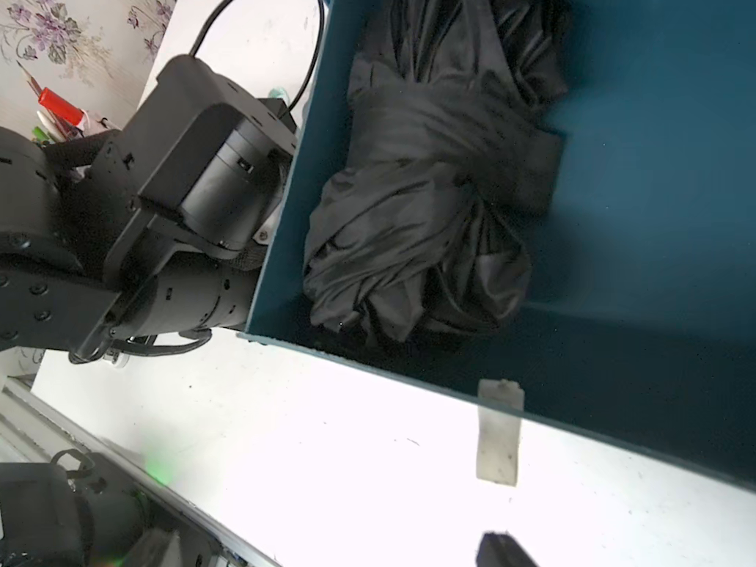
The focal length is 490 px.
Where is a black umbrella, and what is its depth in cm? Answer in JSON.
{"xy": [417, 255], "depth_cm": 16.4}
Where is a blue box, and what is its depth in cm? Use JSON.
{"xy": [749, 328], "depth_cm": 14.8}
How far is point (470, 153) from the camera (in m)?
0.172
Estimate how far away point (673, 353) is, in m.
0.157
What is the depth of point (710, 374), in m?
0.151
